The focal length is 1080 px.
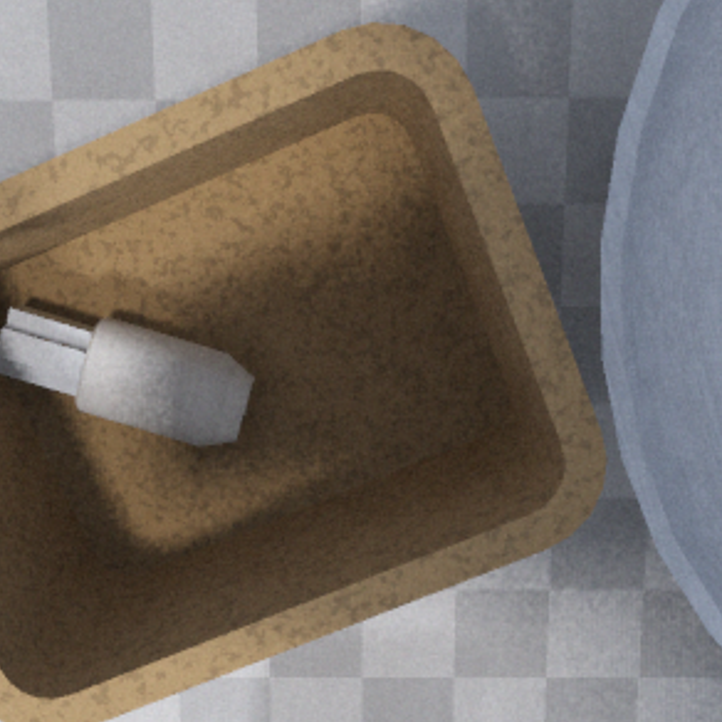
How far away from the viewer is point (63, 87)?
19.4 cm

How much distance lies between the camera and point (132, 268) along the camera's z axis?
195 mm

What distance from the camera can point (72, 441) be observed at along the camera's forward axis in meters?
0.199

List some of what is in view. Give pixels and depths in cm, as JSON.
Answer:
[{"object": "plug", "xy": [129, 374], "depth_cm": 18.6}, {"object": "bin", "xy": [260, 273], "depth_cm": 19.5}]

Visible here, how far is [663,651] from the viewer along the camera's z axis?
0.208 meters

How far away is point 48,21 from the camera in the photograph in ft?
0.632

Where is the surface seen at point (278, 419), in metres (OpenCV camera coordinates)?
(-0.015, 0.011, 0.198)

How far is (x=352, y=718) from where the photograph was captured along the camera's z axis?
20.9 cm

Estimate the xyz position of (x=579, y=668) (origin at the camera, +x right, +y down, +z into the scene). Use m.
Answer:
(0.043, 0.060, 0.208)

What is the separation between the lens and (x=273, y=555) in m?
0.177

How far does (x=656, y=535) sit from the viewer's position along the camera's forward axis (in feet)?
0.520
